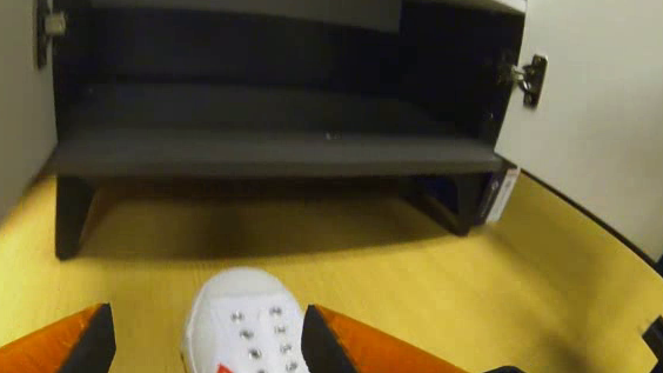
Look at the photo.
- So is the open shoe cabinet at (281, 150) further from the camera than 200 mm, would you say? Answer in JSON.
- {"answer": true}
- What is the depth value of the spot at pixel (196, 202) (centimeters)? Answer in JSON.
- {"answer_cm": 41.5}
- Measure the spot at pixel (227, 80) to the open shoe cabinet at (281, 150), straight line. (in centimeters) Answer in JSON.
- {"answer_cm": 23.6}
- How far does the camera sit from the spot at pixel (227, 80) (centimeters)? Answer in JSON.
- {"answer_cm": 48.5}
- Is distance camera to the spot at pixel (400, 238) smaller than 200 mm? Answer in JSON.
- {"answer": false}
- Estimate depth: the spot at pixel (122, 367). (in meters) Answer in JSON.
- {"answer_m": 0.212}
